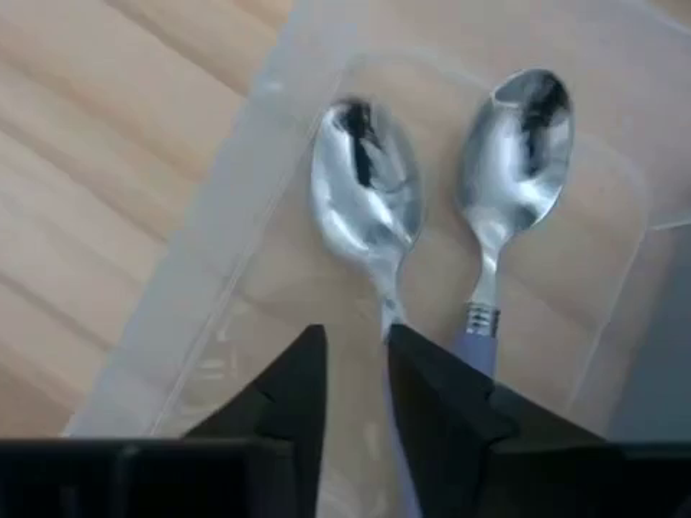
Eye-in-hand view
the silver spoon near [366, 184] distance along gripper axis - 1.6 inches
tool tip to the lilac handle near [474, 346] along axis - 1.1 inches
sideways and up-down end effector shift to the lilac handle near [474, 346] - 1.4 inches right, then 0.7 inches down
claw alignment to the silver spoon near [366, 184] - 0.1 inches right, then 1.1 inches up
